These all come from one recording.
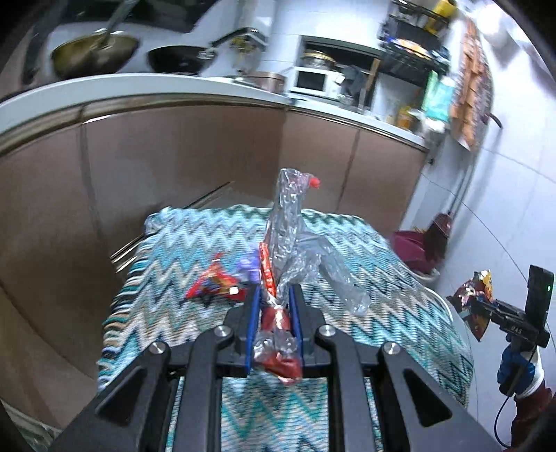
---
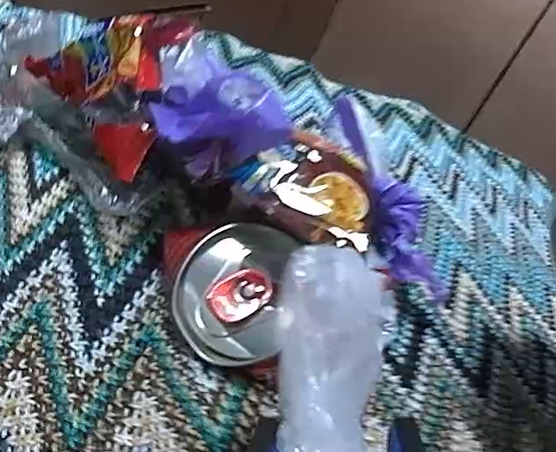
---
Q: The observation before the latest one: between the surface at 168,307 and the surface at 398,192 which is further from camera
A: The surface at 398,192.
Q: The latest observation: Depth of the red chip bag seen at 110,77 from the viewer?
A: 19cm.
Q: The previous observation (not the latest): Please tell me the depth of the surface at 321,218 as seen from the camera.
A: 58cm.
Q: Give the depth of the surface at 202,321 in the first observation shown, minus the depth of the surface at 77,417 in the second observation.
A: 15cm.
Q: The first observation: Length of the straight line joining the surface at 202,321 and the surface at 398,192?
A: 129cm.
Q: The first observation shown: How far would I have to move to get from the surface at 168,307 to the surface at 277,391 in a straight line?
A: 19cm.
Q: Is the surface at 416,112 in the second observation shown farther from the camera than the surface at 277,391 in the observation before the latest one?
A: Yep.
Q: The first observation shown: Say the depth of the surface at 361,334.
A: 29cm.
